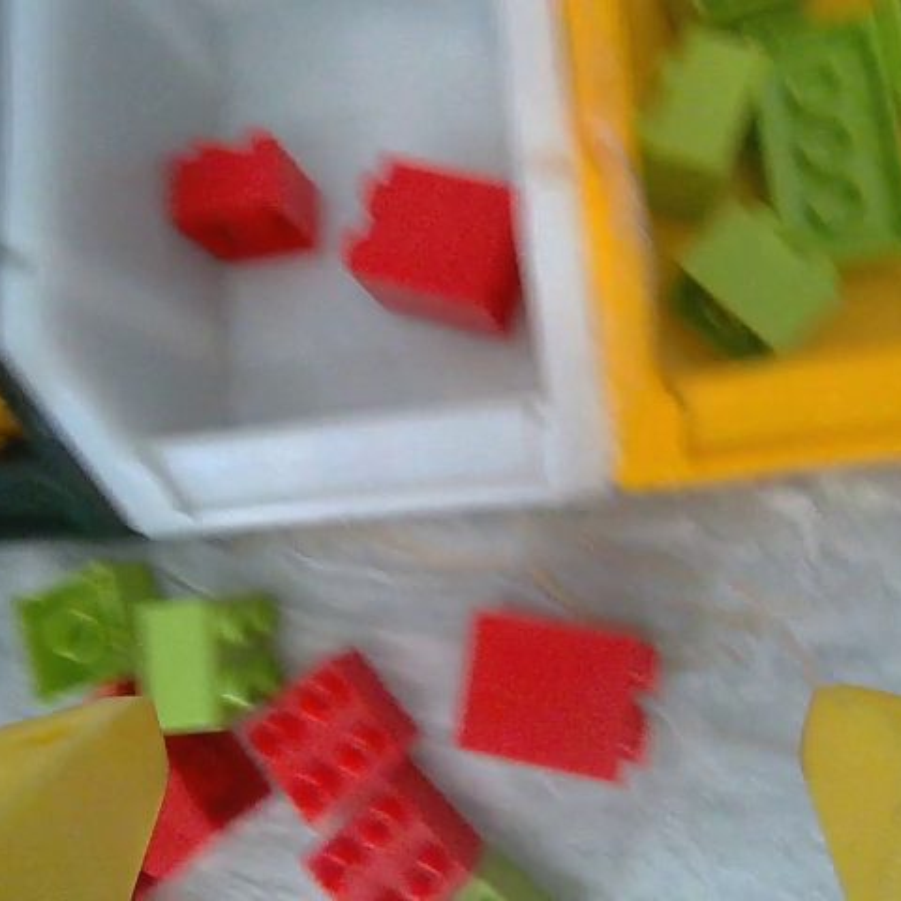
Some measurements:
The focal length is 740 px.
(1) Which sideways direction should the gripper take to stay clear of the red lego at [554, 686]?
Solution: Left
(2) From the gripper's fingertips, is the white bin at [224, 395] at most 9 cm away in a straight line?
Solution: No
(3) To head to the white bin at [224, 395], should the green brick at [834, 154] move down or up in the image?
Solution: Down
